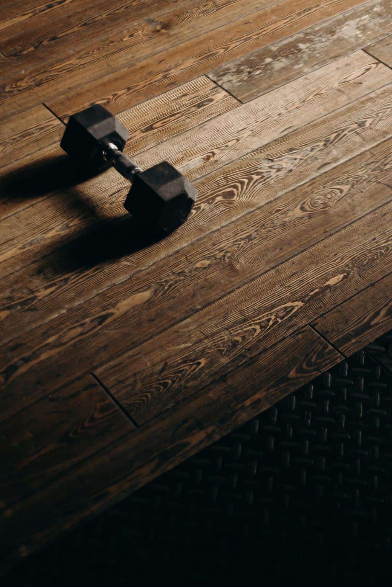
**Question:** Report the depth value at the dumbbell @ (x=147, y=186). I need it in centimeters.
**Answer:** 149.6 cm from the camera.

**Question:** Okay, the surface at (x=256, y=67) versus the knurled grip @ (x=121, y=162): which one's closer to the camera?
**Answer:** Pretty sure it's the knurled grip @ (x=121, y=162).

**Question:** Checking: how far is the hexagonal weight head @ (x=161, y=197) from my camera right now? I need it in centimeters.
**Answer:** The depth is 148.9 cm.

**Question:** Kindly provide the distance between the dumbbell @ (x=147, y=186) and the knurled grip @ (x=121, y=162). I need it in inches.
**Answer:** Best guess: 3.7 in.

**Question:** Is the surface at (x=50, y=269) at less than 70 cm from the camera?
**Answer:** No

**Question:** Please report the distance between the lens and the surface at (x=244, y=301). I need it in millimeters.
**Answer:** I'd estimate 1492 mm.

